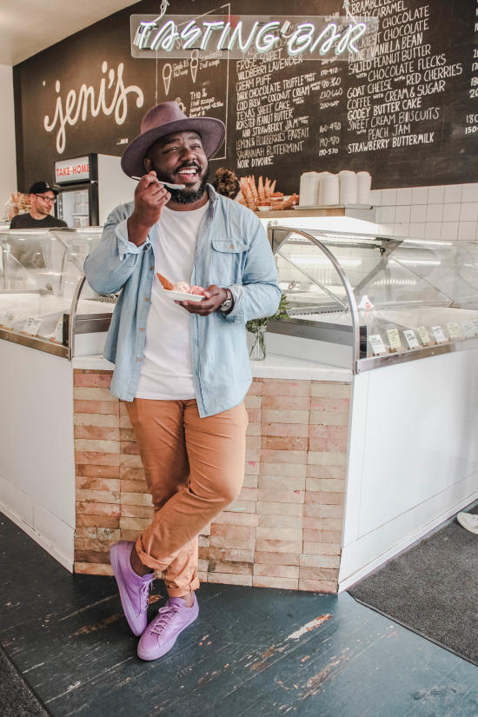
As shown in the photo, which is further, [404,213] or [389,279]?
[404,213]

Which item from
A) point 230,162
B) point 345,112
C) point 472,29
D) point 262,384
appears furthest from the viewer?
point 230,162

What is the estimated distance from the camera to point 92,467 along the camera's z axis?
8.41 ft

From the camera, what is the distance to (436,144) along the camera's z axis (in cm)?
409

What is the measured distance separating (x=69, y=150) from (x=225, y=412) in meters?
6.61

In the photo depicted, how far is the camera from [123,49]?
6.45 meters

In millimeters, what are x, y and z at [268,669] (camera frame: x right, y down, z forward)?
(111, 1155, 2031)

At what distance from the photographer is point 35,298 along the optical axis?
3166 mm

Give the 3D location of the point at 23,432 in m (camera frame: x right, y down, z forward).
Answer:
(-1.16, 0.40, 2.95)

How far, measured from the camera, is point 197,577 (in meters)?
2.43

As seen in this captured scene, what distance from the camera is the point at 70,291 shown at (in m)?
3.05

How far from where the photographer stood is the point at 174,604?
2.22m

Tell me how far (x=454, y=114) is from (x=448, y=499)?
2739 millimetres

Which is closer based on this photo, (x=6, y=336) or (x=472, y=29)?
(x=6, y=336)

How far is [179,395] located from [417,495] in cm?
166

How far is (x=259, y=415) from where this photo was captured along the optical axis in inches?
96.3

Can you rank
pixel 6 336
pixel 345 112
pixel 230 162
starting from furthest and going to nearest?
1. pixel 230 162
2. pixel 345 112
3. pixel 6 336

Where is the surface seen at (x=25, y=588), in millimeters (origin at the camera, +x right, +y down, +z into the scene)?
(-964, 1040, 2473)

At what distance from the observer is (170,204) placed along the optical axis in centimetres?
201

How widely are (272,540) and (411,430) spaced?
92 centimetres

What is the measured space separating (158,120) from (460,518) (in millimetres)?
2718

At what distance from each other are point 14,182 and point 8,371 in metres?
6.59

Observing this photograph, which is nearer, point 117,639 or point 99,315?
point 117,639
